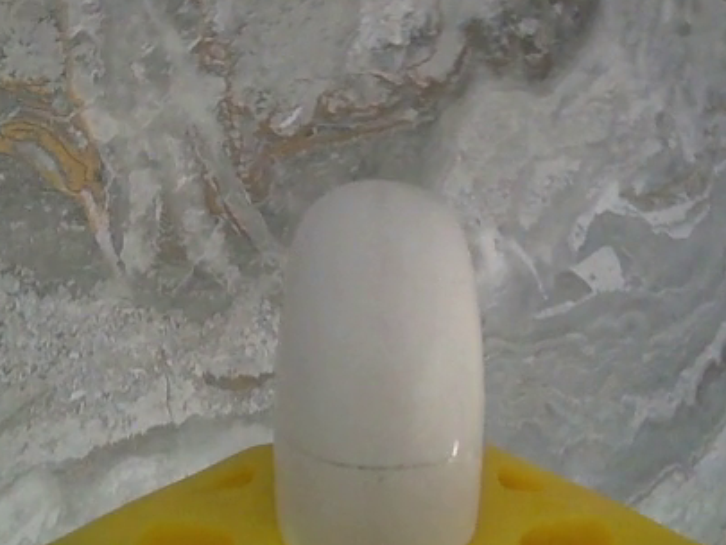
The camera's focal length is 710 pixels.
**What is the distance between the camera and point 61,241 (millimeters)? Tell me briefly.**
The distance between the lens and point 61,241 is 164 mm.

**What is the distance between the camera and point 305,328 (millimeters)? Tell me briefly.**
The distance between the lens and point 305,328 is 65 mm.

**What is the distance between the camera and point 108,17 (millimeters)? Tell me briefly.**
The distance between the lens and point 108,17 is 170 mm.

